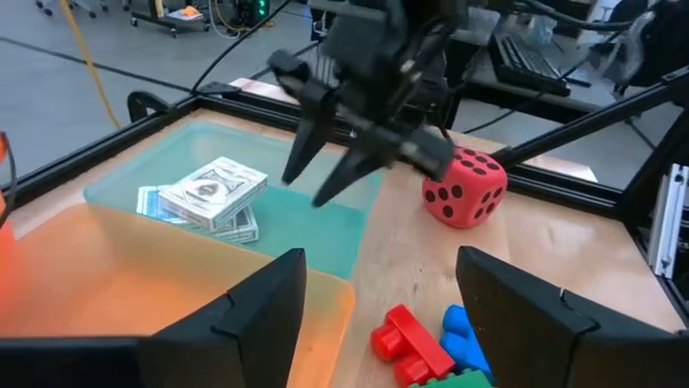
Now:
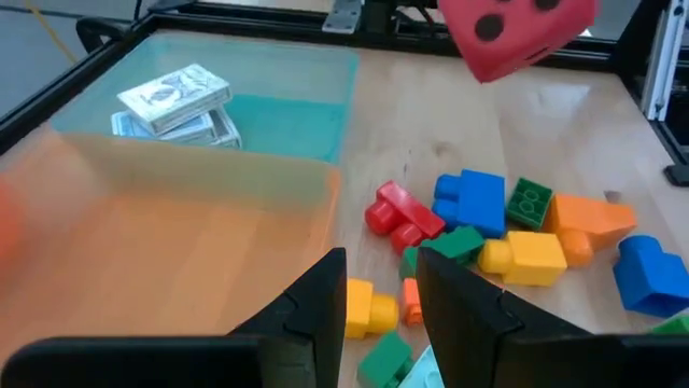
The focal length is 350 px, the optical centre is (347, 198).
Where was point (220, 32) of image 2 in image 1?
[256, 121]
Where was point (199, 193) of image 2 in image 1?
[207, 283]
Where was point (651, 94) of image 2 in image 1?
[658, 248]
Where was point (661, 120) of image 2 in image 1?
[668, 277]
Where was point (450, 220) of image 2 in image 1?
[459, 359]
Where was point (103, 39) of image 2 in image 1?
[149, 111]
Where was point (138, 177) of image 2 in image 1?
[150, 256]
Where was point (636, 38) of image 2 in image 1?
[640, 192]
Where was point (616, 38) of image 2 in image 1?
[622, 188]
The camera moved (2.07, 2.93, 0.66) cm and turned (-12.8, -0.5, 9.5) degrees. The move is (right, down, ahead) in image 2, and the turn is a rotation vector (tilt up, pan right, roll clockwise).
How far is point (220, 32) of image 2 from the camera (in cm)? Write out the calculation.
In image 1: (256, 121)
Lens distortion: small
With the camera's turn undone = (256, 121) rotated by (12.8, 0.5, -9.5) degrees = (234, 52)
Disparity in y = 52 - 32 = 20 px
Pixels from centre = 52 - 198 = -146 px
Depth = (focal length · move down - pixels from centre · move ahead) / disparity = (350 · 2.93 - (-146) · 0.66) / 20 = (1025.5 - (-96.36)) / 20 = 1121.86 / 20 = 56.1 cm
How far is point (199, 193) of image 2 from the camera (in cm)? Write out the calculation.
In image 1: (207, 283)
Lens distortion: small
With the camera's turn undone = (207, 283) rotated by (12.8, 0.5, -9.5) degrees = (224, 224)
Disparity in y = 224 - 193 = 31 px
Pixels from centre = 224 - 198 = 26 px
Depth = (focal length · move down - pixels from centre · move ahead) / disparity = (350 · 2.93 - 26 · 0.66) / 31 = (1025.5 - 17.16) / 31 = 1008.34 / 31 = 32.5 cm
